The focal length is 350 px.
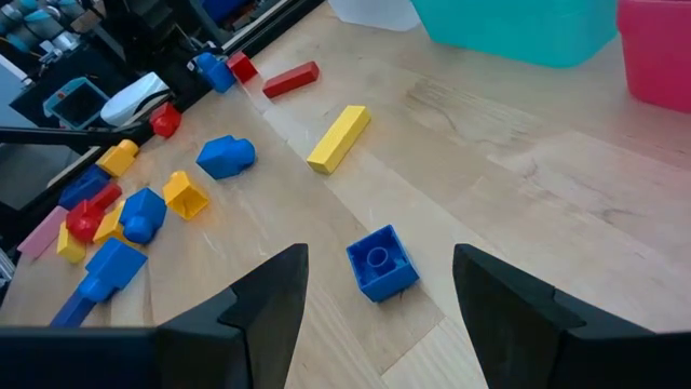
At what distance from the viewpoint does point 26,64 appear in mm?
2102

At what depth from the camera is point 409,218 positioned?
240 millimetres

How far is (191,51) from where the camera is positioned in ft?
1.925

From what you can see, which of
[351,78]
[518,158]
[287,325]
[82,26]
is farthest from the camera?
[82,26]

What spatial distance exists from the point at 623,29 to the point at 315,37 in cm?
41.7

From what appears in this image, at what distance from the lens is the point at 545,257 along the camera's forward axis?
18.3cm

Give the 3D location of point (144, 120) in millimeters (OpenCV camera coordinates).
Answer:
(-344, -127, 588)

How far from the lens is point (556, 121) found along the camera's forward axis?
232 mm

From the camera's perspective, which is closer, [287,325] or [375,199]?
[287,325]

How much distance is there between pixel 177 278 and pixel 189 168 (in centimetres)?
17.6

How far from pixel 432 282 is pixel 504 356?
0.127 m

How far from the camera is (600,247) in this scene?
0.174m

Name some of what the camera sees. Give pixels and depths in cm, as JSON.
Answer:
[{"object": "small blue cube", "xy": [380, 260], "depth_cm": 21.1}]

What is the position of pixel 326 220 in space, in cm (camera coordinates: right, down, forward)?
(-1.7, 1.9, 27.5)

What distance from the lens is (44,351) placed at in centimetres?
3.7

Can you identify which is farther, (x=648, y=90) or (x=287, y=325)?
(x=648, y=90)

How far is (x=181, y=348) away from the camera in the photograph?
4.2 cm

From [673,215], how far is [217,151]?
0.358 metres
